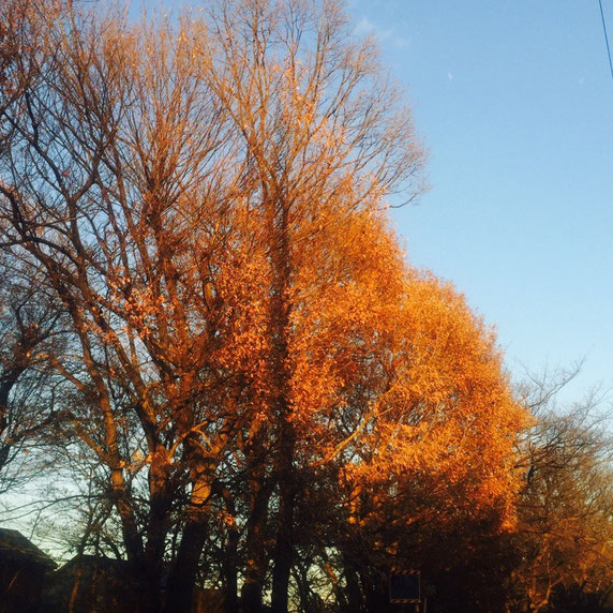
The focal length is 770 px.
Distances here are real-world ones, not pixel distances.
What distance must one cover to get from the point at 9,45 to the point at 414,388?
1264 centimetres

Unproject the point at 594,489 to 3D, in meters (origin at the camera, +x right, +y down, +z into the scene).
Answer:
(13.61, 8.64, 37.11)

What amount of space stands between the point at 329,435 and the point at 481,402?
678 centimetres

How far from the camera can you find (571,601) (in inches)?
1489

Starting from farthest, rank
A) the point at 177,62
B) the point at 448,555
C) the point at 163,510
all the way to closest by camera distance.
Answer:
the point at 448,555 → the point at 177,62 → the point at 163,510

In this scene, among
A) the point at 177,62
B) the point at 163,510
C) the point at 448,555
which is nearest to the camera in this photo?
the point at 163,510

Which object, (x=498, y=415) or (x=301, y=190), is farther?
(x=498, y=415)

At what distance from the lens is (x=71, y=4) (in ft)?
53.0

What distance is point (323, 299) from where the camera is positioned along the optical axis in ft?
58.2

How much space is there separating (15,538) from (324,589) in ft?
49.4

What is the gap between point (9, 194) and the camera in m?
13.9

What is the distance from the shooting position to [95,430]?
1587 centimetres

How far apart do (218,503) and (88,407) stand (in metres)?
3.52

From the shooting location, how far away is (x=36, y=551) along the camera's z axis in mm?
21183

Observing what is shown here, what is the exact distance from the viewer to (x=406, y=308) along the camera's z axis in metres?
22.3

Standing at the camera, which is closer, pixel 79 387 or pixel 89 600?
pixel 79 387

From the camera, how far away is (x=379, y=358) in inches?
867

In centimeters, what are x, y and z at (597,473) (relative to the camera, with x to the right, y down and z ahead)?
(1376, 788, 3711)

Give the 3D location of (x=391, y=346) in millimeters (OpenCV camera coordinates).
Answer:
(2450, 1155, 22380)

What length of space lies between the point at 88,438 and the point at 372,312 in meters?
7.34

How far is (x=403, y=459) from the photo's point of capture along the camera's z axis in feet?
62.6

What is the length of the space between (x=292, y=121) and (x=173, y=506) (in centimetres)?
1016

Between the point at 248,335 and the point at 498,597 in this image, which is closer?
the point at 248,335
